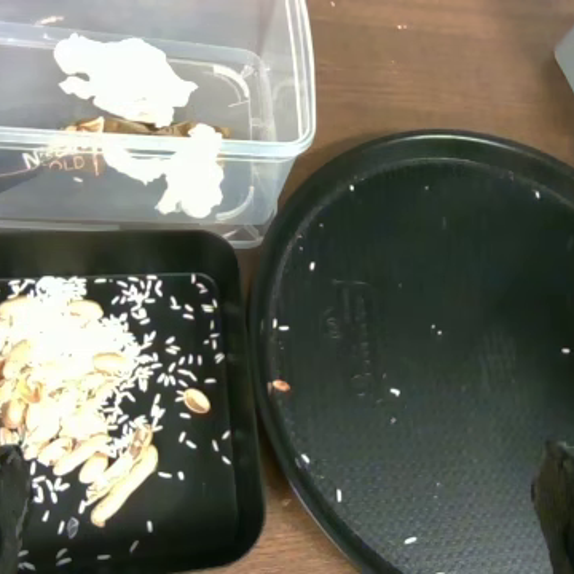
Tell me the distance from the camera to the black tray located at x=471, y=289. Give it in mm.
Close to 387 mm.
teleop check: sideways distance from claw to the black tray located at x=471, y=289 (mm)?
Approximately 138 mm right.
